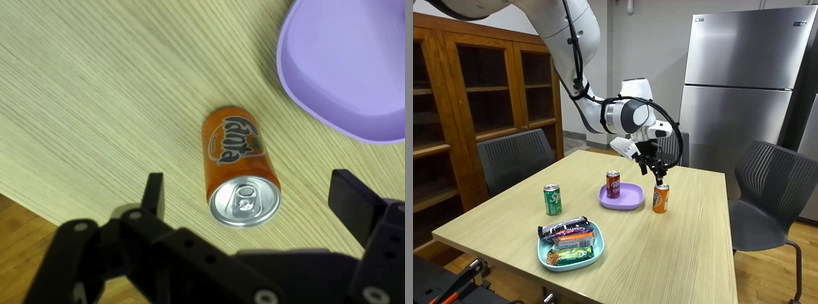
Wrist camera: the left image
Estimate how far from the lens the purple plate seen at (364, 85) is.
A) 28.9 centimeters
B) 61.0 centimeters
A)
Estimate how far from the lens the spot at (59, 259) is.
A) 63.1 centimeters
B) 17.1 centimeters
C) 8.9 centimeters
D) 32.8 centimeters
C)
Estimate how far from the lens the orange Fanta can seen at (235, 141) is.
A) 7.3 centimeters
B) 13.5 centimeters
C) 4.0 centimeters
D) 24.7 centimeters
D)
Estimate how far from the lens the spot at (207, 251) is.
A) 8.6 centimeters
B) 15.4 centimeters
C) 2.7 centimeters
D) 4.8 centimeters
A)
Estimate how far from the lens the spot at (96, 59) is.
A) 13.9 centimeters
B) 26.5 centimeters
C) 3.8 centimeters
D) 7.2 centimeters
B)
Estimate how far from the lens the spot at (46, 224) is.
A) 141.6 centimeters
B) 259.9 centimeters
A)
